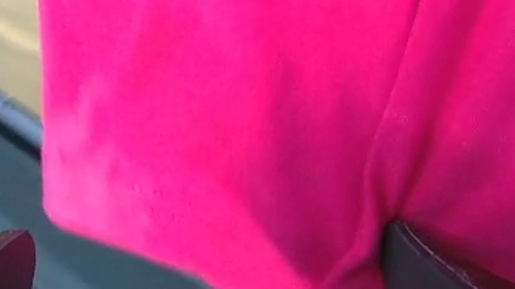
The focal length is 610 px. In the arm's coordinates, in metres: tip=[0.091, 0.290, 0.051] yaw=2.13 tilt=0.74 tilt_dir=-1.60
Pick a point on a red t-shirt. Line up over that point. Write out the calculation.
Red t-shirt: at (339, 13)
Spot straight below the gripper: (239, 217)
Gap right in the image ~ 0.021 m
Gap up in the image ~ 0.054 m
Image right, in the arm's axes = (cos(yaw), sin(yaw)) = (cos(2.13), sin(2.13)) = (-0.531, 0.848)
Image up, in the arm's axes = (-sin(yaw), cos(yaw)) = (-0.848, -0.531)
Move = gap right * image right + gap up * image up = 0.021 * (-0.531, 0.848) + 0.054 * (-0.848, -0.531) = (-0.057, -0.011) m
New position = tip + move = (0.091, 0.290) + (-0.057, -0.011) = (0.034, 0.279) m
Length of the move = sqrt((-0.057)**2 + (-0.011)**2) = 0.058 m
Lined up to begin with (within 0.02 m)? 0.058 >= 0.02, so no
